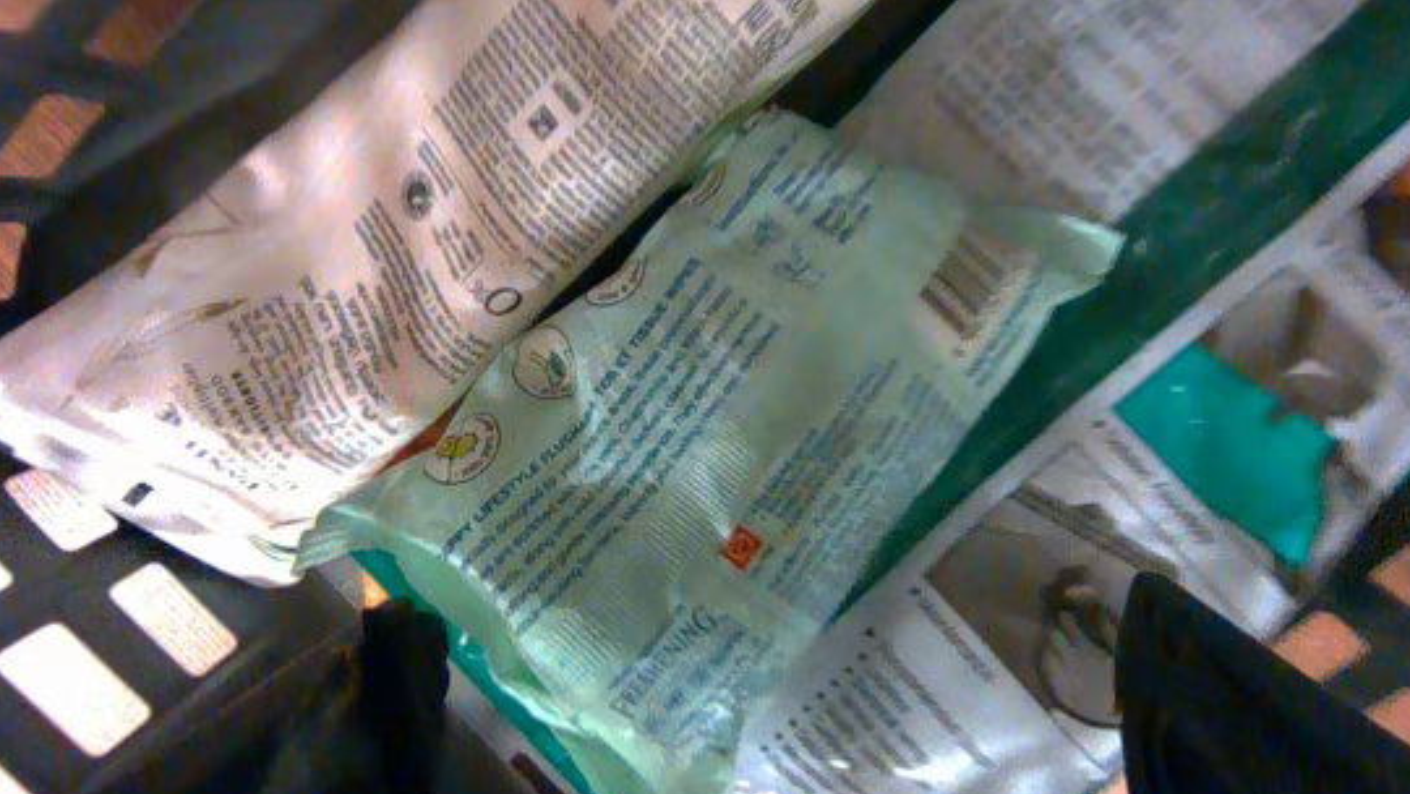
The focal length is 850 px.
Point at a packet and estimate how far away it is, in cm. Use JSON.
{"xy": [693, 445], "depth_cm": 13.1}
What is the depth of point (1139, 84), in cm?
14.7
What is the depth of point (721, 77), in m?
0.136
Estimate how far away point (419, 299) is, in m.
0.146
